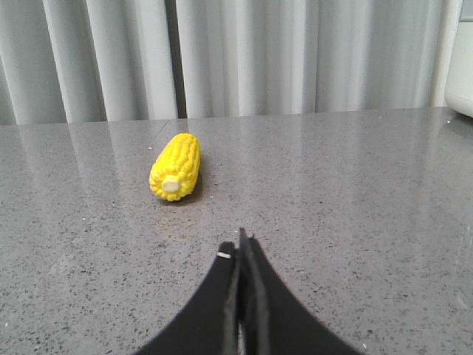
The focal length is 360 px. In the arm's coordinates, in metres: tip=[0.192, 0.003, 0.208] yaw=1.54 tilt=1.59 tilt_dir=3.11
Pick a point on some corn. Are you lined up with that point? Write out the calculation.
Corn: at (175, 167)
Spot straight below the gripper: below the picture
Offset right in the picture ~ -0.072 m
Offset up in the picture ~ 0.257 m
Picture right, in the arm's axes = (cos(yaw), sin(yaw)) = (cos(1.54), sin(1.54)) = (0.031, 1.000)
Picture up, in the arm's axes = (-sin(yaw), cos(yaw)) = (-1.000, 0.031)
Move = offset right * picture right + offset up * picture up = -0.072 * (0.031, 1.000) + 0.257 * (-1.000, 0.031) = (-0.259, -0.064) m
New position = tip + move = (0.192, 0.003) + (-0.259, -0.064) = (-0.067, -0.061) m
Length of the move = sqrt((-0.259)**2 + (-0.064)**2) = 0.267 m
Lined up (within 0.02 m)? 0.267 >= 0.02, so no
